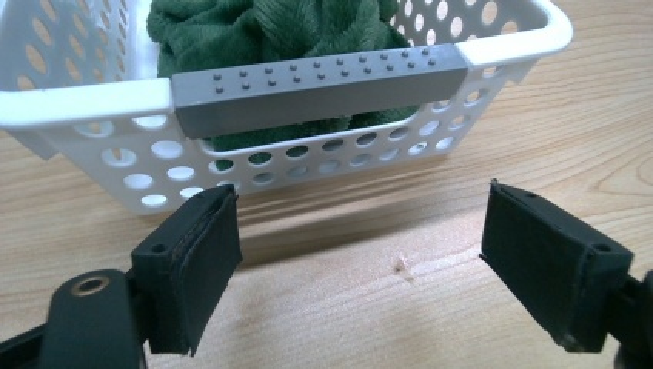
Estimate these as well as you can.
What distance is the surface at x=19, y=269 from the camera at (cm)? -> 12.8 cm or so.
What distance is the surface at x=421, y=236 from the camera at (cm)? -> 14.9 cm or so.
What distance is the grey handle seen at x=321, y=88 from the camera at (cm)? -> 8.6 cm or so.
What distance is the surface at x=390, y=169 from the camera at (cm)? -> 16.6 cm or so.
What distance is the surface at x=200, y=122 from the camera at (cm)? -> 8.4 cm or so.
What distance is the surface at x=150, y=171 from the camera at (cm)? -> 11.1 cm or so.
